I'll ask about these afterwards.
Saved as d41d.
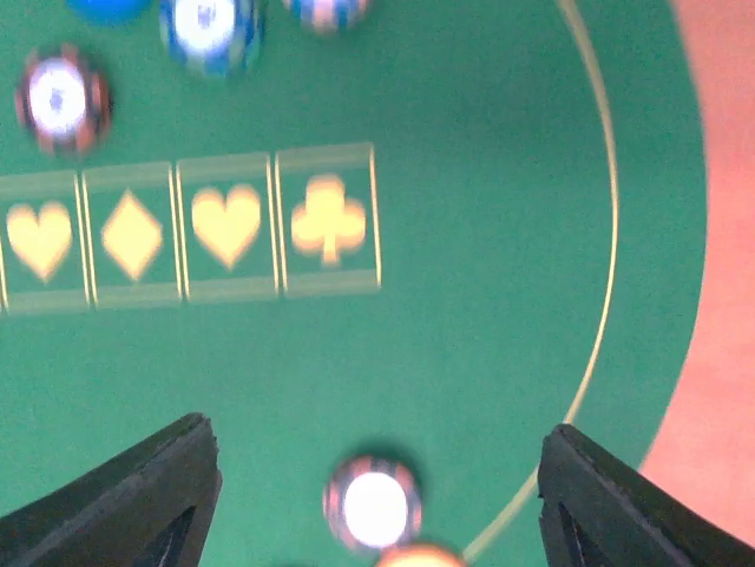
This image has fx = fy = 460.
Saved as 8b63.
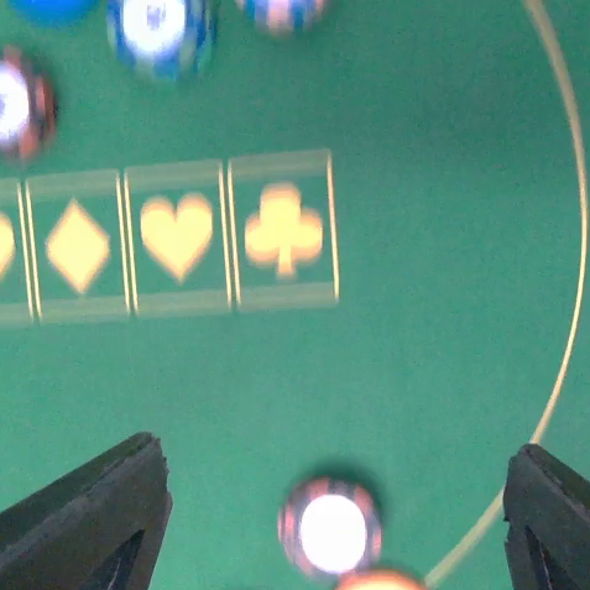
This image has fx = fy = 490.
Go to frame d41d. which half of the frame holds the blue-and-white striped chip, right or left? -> left
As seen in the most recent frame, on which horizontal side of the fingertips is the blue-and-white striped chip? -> left
